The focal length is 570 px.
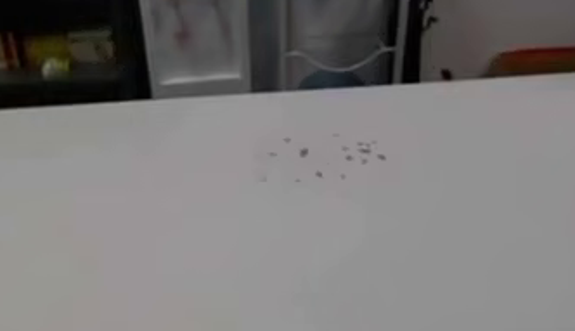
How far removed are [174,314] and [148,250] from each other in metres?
0.07

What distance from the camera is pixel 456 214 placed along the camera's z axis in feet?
1.49

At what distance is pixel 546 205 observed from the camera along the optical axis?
464 millimetres

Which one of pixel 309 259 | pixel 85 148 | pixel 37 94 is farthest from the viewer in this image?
pixel 37 94

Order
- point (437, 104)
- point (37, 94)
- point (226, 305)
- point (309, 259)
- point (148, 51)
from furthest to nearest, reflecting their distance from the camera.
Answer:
point (37, 94) > point (148, 51) > point (437, 104) > point (309, 259) > point (226, 305)

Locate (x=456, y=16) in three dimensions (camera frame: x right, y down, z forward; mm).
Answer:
(538, -481, 2038)

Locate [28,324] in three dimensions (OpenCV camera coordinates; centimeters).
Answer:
(-16.8, 10.3, 34.0)

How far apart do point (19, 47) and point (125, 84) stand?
1.455 feet

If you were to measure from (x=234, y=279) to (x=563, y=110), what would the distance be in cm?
39.4

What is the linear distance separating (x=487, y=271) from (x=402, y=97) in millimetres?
289

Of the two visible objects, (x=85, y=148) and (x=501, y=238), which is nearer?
(x=501, y=238)

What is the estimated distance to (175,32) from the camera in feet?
5.29

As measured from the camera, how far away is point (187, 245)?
418 millimetres

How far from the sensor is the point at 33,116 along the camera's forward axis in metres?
0.64

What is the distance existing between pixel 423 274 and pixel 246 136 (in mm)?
249

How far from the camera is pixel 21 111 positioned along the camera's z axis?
64.9cm

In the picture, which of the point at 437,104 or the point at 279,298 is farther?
the point at 437,104

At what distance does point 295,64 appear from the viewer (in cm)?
196.8

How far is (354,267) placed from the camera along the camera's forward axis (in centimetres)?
39.7

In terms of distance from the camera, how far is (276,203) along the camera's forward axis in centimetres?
46.9

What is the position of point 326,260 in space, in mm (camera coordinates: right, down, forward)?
(26, 67, 403)

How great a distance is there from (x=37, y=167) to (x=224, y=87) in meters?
1.19

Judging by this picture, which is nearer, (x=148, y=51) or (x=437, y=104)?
(x=437, y=104)
